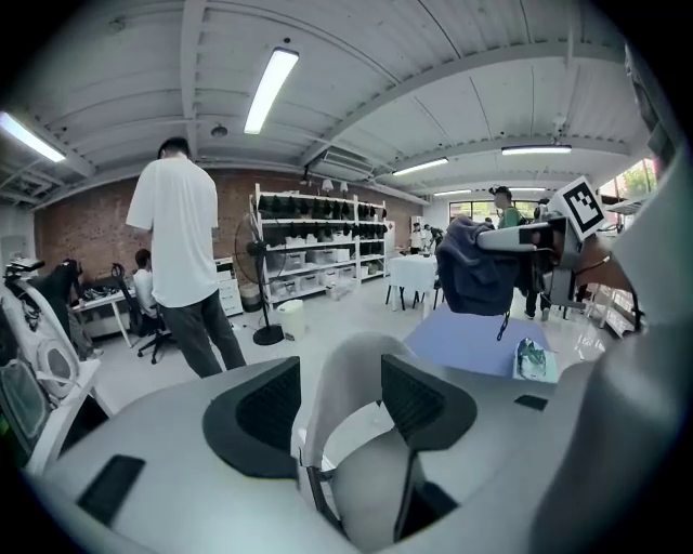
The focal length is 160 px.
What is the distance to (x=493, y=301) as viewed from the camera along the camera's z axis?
0.174 metres

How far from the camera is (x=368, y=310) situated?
2.482m

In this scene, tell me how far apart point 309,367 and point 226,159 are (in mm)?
3383

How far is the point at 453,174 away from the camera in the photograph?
356.3 cm

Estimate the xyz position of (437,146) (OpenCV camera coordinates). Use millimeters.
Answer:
(1845, -2540, 2405)

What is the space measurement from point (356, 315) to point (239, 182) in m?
3.057

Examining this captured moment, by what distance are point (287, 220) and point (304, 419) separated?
100.81 inches

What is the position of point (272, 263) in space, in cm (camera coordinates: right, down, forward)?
(-117.5, -22.1, 258.1)

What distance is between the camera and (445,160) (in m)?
2.317

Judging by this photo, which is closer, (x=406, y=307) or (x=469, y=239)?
(x=469, y=239)

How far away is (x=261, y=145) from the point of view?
88.19 inches

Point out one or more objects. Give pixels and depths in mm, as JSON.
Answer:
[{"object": "pale back support", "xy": [352, 379], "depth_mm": 461}]

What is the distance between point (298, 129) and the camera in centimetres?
200.3

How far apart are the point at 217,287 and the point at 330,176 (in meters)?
3.608

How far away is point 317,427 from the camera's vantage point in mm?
335

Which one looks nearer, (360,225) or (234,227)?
(234,227)

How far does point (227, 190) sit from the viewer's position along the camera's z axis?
7.570 ft

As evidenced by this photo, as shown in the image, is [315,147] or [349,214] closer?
[315,147]
